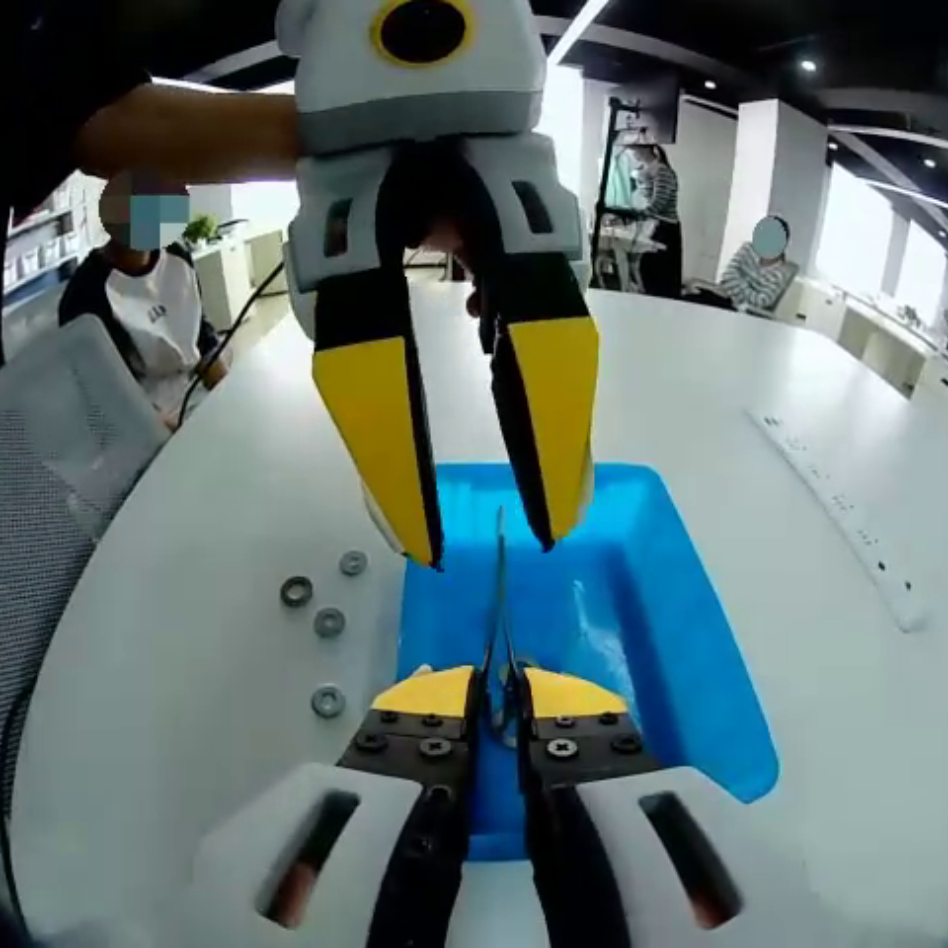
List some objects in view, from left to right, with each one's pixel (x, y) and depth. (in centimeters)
green potted plant: [200, 230]; 239.9 cm
metal nut: [297, 591]; 19.7 cm
metal nut: [328, 702]; 15.3 cm
metal nut: [328, 623]; 18.5 cm
blue plastic tray: [629, 605]; 20.0 cm

